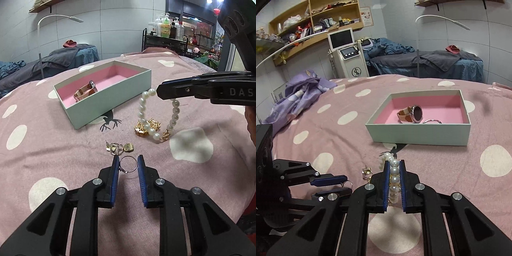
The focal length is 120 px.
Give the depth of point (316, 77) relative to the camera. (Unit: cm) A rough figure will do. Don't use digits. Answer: sixty-two centimetres
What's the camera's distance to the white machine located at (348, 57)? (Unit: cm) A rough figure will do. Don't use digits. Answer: one hundred twenty-eight centimetres
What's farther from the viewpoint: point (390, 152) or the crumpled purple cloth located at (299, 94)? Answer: the crumpled purple cloth located at (299, 94)
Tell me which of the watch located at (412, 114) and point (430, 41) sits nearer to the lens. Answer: the watch located at (412, 114)
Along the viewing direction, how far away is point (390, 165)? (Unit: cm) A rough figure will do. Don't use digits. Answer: thirteen centimetres
